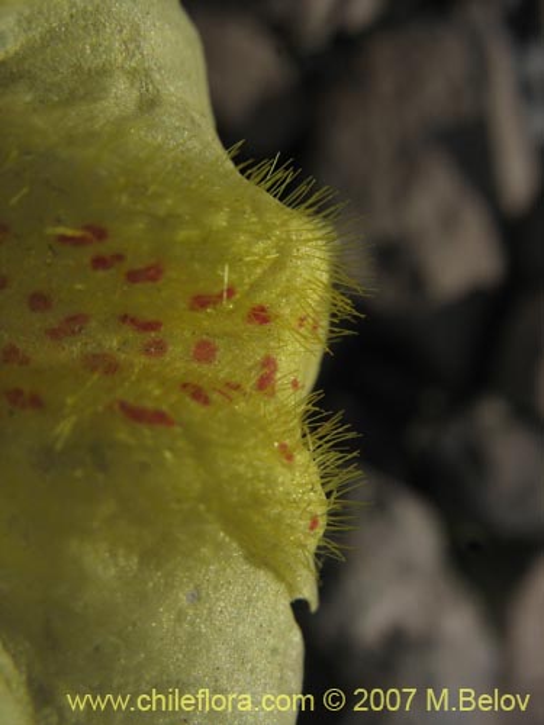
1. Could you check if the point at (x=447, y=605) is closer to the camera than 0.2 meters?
yes
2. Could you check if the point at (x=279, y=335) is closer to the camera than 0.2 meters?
yes
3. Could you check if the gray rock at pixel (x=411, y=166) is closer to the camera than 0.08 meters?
no
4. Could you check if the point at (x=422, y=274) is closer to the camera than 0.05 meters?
no
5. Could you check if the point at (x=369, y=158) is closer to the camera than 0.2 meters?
yes
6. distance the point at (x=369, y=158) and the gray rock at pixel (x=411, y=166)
0.3 centimeters
